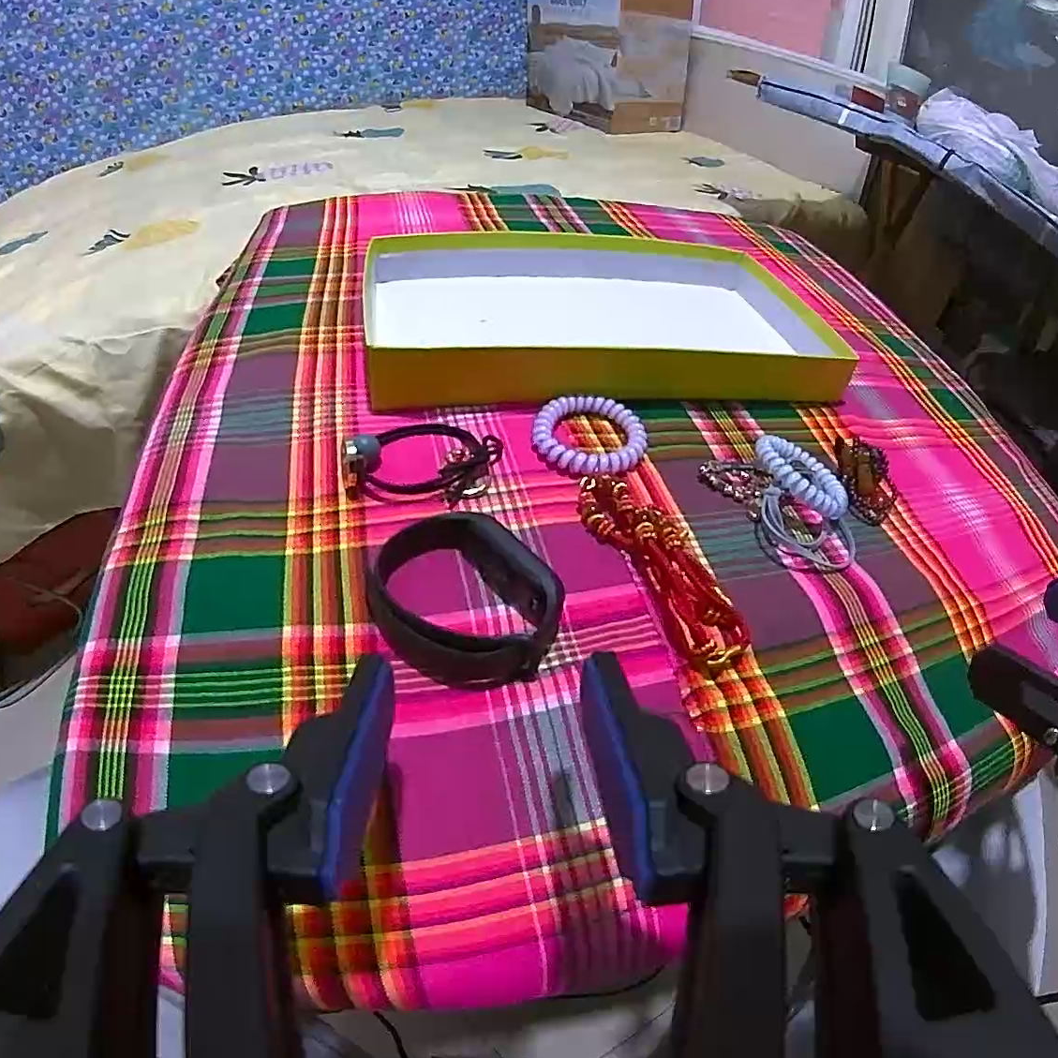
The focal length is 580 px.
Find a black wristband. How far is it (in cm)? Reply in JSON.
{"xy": [463, 660], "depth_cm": 16.9}
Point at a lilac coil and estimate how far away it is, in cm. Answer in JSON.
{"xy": [562, 456], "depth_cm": 23.9}
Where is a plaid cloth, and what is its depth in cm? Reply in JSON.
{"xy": [229, 609], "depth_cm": 18.2}
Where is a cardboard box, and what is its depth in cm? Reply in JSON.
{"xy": [609, 29], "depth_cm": 105.1}
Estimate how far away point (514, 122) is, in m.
1.239
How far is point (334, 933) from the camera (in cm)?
11.8
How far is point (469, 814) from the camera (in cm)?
14.5
